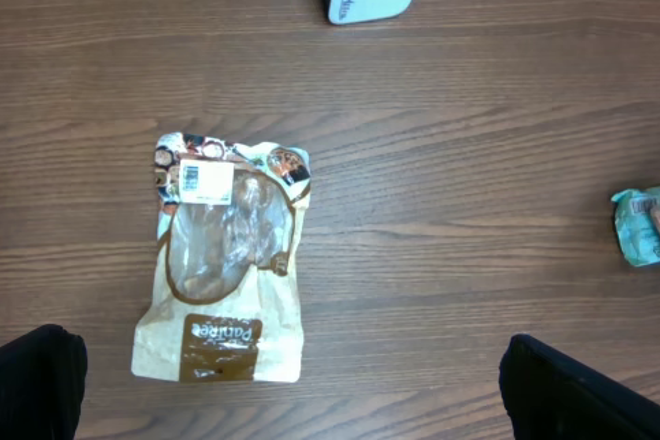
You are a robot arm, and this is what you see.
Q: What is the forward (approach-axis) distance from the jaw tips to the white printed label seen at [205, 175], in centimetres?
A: 30.6 cm forward.
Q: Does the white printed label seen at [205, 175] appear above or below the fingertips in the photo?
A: Above.
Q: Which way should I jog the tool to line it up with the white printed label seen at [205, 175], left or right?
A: Left!
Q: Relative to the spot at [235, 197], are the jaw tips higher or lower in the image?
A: Lower.
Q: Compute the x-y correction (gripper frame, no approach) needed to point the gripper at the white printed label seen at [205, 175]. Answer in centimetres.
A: 8.1 cm left; 9.2 cm down.
